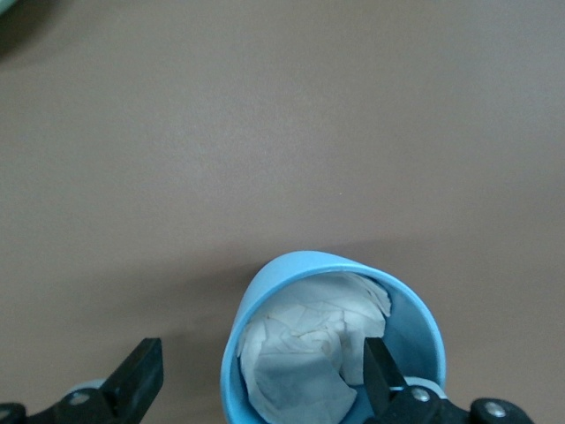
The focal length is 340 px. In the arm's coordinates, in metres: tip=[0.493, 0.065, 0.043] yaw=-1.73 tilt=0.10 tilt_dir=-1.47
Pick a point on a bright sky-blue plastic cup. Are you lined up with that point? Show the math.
Bright sky-blue plastic cup: at (412, 337)
Spot straight below the gripper: (263, 345)
Error right in the image: about 0.068 m
Error up in the image: about 0.004 m
Image right, in the arm's axes = (cos(yaw), sin(yaw)) = (cos(-1.73), sin(-1.73)) = (-0.159, -0.987)
Image up, in the arm's axes = (-sin(yaw), cos(yaw)) = (0.987, -0.159)
Move = error right * image right + error up * image up = 0.068 * (-0.159, -0.987) + 0.004 * (0.987, -0.159) = (-0.007, -0.068) m
Goal = tip + move = (0.493, 0.065) + (-0.007, -0.068) = (0.486, -0.003) m
Distance to move = sqrt((-0.007)^2 + (-0.068)^2) = 0.068 m
Lined up (within 0.02 m)? 0.068 >= 0.02, so no
